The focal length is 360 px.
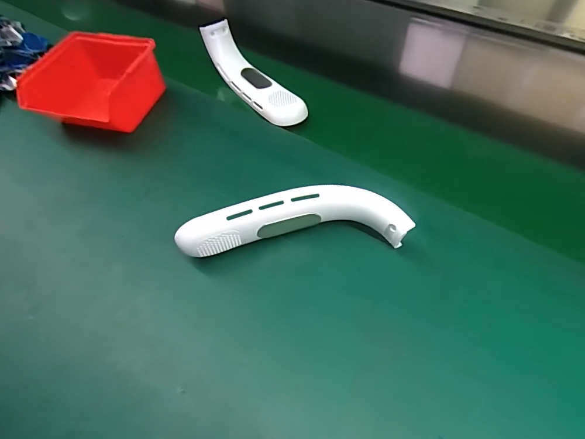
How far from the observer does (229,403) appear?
0.853 ft

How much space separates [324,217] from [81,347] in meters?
0.23

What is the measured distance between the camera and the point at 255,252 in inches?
13.25

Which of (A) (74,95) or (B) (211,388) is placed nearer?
(B) (211,388)

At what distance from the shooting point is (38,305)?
30.9cm

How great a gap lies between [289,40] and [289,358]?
7.089ft

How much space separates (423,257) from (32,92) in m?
0.45

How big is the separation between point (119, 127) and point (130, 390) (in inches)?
10.96

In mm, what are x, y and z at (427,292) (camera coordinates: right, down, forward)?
(114, 62, 305)

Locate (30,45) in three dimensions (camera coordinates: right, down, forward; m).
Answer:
(-0.402, -0.266, 0.553)

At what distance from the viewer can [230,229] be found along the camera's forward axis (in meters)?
0.30

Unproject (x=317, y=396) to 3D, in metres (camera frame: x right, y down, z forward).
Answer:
(0.018, 0.128, 0.260)

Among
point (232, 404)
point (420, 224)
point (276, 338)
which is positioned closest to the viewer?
point (232, 404)

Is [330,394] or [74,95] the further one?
[74,95]

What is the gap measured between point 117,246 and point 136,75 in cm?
20.3

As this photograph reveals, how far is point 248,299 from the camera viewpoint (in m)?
0.31

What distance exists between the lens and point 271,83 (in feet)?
1.56

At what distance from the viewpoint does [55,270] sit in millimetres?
316

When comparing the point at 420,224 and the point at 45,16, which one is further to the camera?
the point at 45,16

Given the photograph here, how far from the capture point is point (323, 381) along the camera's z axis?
266 mm

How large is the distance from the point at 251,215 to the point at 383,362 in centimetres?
15.6

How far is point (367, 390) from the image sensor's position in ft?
0.87

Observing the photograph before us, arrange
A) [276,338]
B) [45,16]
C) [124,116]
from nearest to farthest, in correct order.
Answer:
1. [276,338]
2. [124,116]
3. [45,16]
